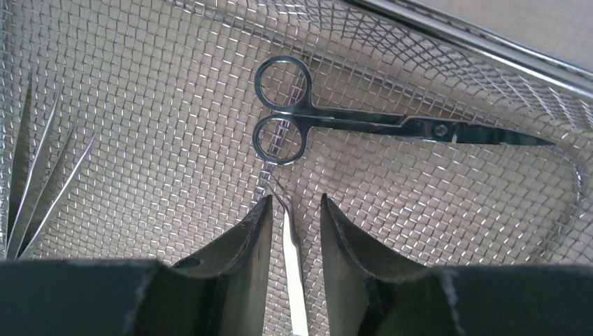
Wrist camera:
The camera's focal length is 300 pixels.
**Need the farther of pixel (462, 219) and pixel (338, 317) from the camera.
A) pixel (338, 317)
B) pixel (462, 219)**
B

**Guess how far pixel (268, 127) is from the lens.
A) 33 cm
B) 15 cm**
B

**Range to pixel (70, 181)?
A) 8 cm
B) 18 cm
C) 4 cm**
B

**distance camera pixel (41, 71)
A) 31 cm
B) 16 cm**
B

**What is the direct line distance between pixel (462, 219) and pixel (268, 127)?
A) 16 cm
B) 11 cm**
B

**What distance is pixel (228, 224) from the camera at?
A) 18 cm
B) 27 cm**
A

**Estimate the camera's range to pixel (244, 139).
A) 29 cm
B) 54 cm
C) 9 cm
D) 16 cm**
D

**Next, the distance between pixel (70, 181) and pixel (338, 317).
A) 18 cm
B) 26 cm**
A

